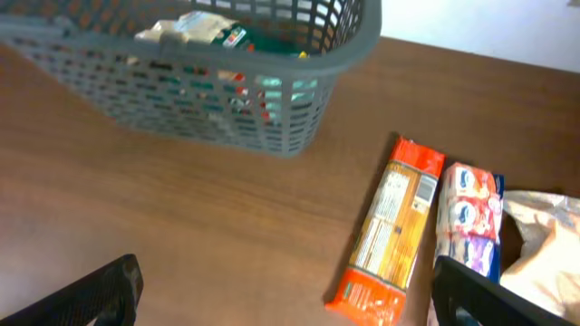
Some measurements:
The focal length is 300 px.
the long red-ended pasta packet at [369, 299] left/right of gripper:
right
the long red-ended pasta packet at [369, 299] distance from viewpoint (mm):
390
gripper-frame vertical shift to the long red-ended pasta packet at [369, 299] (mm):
down by 258
